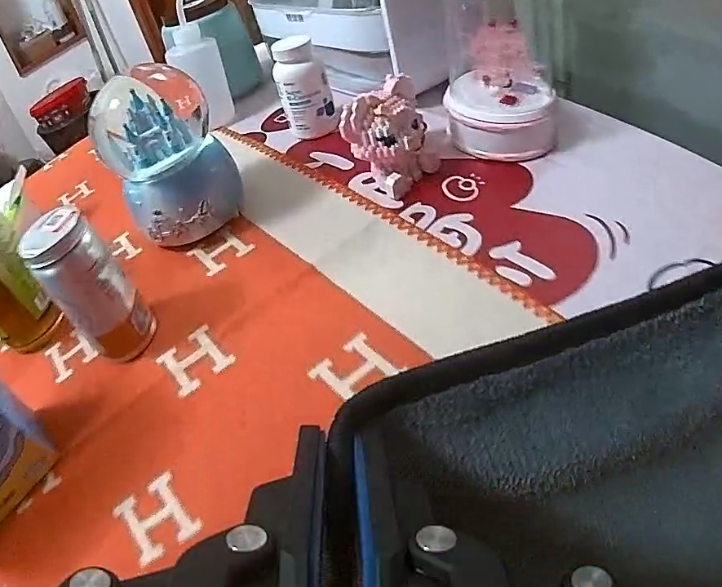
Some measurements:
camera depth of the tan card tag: Not visible.
drink can (x, y): (87, 285)
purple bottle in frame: N.
spatial distance the spot at (260, 261) to the spot at (706, 8): 55.2 cm.
snow globe position in the image: (169, 154)
